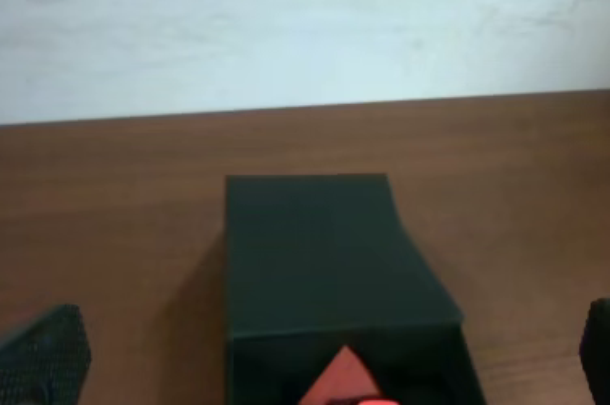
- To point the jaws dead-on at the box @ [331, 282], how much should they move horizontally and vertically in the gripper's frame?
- Shift 6mm to the left and 259mm down.
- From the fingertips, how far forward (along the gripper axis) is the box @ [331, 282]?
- Close to 312mm.
